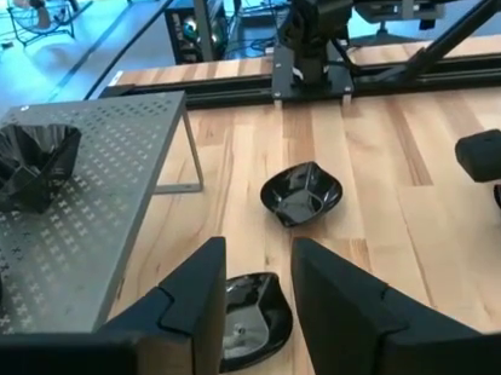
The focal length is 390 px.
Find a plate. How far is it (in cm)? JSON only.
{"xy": [252, 318], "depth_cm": 34.6}
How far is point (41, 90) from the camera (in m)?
2.806
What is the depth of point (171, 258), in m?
0.434
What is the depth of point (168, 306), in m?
0.067
